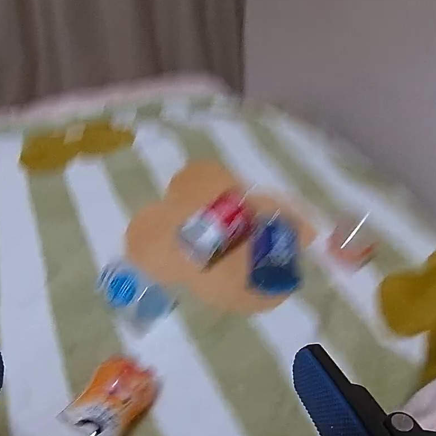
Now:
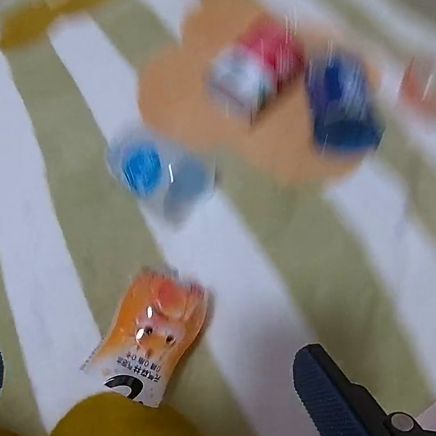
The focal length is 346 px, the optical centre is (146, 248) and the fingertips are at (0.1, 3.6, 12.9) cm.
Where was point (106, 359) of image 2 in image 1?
[78, 409]
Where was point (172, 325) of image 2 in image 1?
[130, 391]
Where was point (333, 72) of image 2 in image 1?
[270, 231]
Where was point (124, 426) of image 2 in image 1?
out of view
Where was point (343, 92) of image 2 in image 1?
[273, 247]
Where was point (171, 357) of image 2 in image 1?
[127, 413]
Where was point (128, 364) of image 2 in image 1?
[94, 413]
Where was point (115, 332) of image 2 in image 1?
[87, 392]
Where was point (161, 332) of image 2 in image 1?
[121, 395]
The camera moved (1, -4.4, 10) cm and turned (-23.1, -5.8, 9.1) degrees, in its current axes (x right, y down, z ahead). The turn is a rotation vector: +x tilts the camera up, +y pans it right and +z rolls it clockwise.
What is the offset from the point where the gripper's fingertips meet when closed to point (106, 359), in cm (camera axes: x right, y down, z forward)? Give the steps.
Match in image 1: (78, 409)
Lens distortion: too large to triangulate
Estimated depth ≈ 20.1 cm
Right of the camera ≈ -2.4 cm
Down from the camera ≈ 6.7 cm
Offset = (right, down, depth) − fingertips = (-2.4, 6.7, 20.1) − (0.1, 3.6, 12.9) = (-2.5, 3.1, 7.2) cm
Is that point where the fingertips would close? no
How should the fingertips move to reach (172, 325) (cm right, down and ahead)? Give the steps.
Match in image 1: (130, 391)
Lens distortion: too large to triangulate
Estimated depth ≈ 20.7 cm
Right of the camera = (x − centre x) × depth / focal length = (172 − 146) × 20.7 / 346 = 1.6 cm
Down from the camera = (y − centre y) × depth / focal length = (325 − 248) × 20.7 / 346 = 4.6 cm
Offset = (right, down, depth) − fingertips = (1.6, 4.6, 20.7) − (0.1, 3.6, 12.9) = (1.5, 1.0, 7.8) cm
Is that point where the fingertips would close? no
